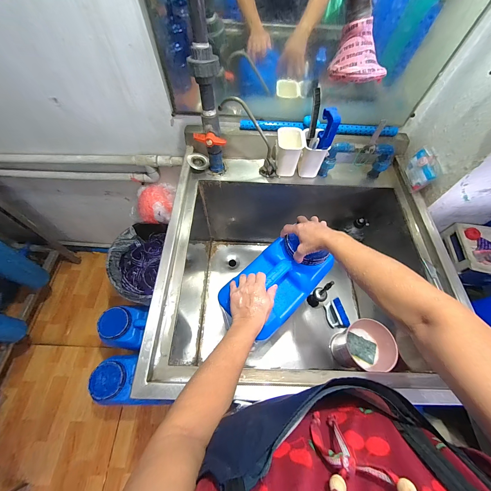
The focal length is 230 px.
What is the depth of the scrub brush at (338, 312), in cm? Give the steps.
Edges: (332, 299), (345, 328)
True size parallel to the image plane: about 12.1 cm
Size in pixels = sqrt((345 - 332)^2 + (328 - 299)^2) = 32 px
Distance = focal length * true size / size in pixels = 230 * 12.1 / 32 = 87.0 cm
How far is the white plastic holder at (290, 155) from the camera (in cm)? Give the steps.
Edges: (291, 127), (290, 177)
True size parallel to the image plane: about 15.1 cm
Size in pixels = sqrt((291 - 290)^2 + (177 - 127)^2) = 50 px
Distance = focal length * true size / size in pixels = 230 * 15.1 / 50 = 69.5 cm
